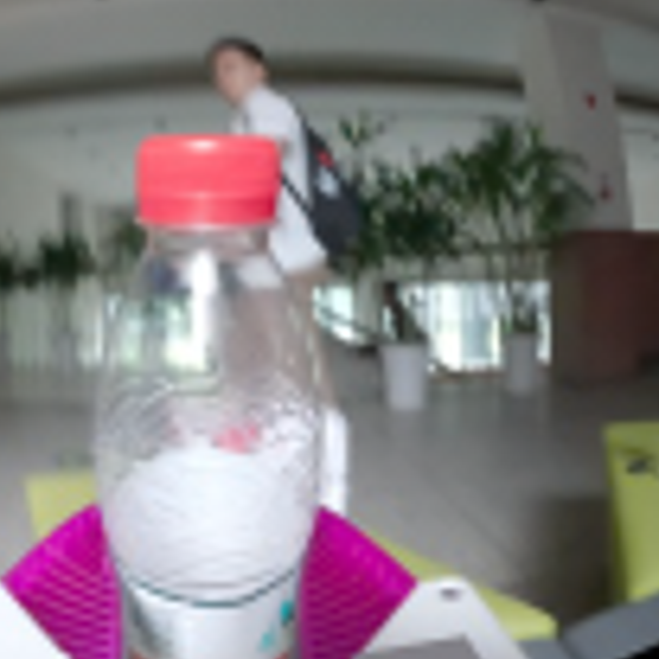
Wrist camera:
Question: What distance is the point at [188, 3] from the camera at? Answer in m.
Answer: 3.630 meters.

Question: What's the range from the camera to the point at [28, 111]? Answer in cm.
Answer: 507.5 centimeters.

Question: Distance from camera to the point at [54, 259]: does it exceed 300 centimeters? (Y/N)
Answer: Y.

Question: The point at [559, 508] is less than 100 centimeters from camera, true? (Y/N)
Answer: N.

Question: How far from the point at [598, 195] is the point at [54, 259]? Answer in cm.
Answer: 527.5 centimeters.

